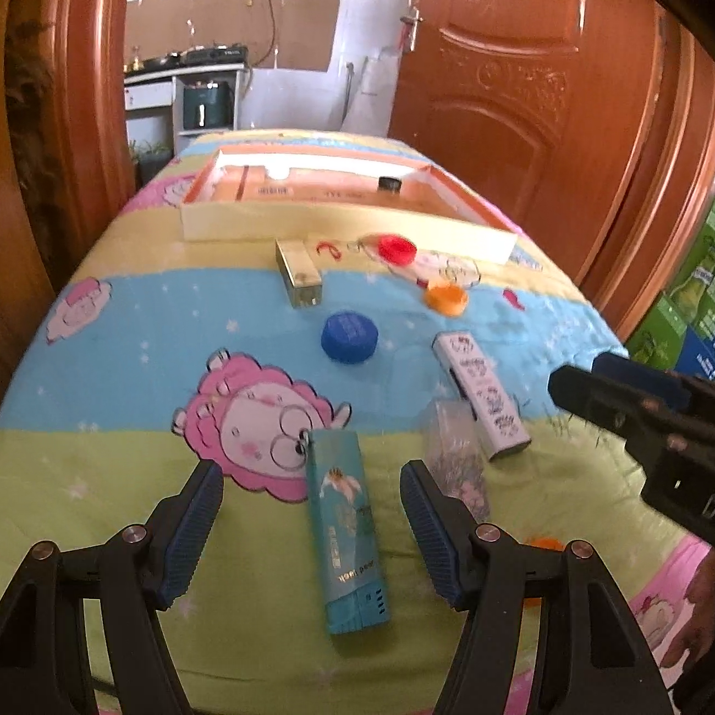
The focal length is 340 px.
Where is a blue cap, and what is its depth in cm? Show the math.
Location: (348, 339)
Edges: (322, 330), (376, 345)
Size in the image = √((376 - 322)² + (345 - 330)²) = 56 px
Real size ≈ 2.9 cm
Depth = focal length × real size / size in the image = 340 × 2.9 / 56 = 17.6 cm
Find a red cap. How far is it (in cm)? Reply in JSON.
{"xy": [395, 249], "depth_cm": 25.9}
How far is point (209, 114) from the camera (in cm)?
134.7
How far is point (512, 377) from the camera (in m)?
0.18
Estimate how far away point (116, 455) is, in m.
0.13
